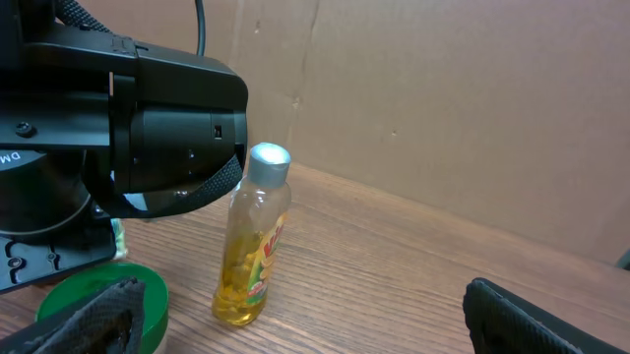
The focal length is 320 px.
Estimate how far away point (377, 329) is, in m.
0.323
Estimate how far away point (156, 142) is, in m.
0.139
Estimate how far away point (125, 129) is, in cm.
13.4
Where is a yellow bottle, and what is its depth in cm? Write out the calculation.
Pixel: (261, 195)
Edges: (227, 228), (277, 240)
Size in pixels = √((277 - 227)² + (240 - 228)²) = 51 px
True size ≈ 4.1 cm
Distance = focal length · true size / size in pixels = 320 · 4.1 / 51 = 25.7 cm
